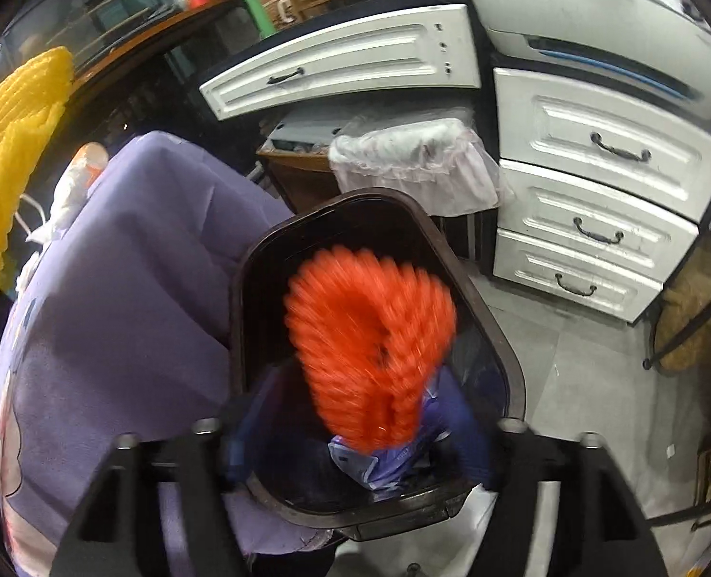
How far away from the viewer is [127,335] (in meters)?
0.133

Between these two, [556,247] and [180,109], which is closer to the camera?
[556,247]

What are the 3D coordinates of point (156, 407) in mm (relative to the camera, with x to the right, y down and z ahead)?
(-122, 72, 138)

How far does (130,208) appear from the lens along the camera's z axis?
15.0cm

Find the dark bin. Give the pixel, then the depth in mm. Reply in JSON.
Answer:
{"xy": [497, 347], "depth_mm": 173}

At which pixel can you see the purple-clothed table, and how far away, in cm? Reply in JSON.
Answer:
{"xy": [133, 290], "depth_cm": 14.4}

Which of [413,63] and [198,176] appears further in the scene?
[413,63]

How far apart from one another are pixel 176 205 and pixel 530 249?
635 mm

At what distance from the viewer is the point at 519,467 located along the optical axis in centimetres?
5.6

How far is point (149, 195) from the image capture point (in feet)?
0.572

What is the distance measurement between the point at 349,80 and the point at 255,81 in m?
0.273

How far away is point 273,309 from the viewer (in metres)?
0.336

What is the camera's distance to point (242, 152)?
142.7cm

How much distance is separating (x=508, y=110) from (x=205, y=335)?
1.653ft

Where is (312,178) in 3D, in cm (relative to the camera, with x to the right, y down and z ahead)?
(-12.7, -32.6, 82.6)

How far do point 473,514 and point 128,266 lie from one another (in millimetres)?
731

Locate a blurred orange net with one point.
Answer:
[372, 347]

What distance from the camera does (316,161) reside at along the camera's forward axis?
2.415ft

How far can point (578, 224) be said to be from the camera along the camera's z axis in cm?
42.4

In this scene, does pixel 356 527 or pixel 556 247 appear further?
pixel 556 247
